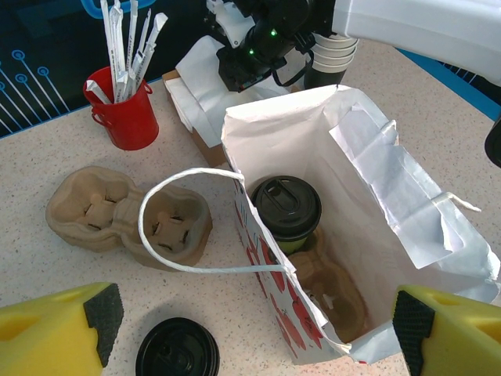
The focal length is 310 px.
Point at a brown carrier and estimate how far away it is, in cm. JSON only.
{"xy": [337, 289], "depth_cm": 40.7}
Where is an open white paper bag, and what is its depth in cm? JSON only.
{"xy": [376, 196], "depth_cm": 27.2}
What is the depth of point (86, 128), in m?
0.59
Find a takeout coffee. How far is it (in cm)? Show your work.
Location: (286, 205)
Edge pixels: (270, 178), (309, 235)
Size in pixels = √((309 − 270)² + (235 − 178)²) = 69 px
True size ≈ 8.4 cm
Distance from the camera = focal length × true size / size in pixels = 310 × 8.4 / 69 = 37.7 cm
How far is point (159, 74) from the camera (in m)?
0.68
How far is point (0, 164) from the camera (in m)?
0.54
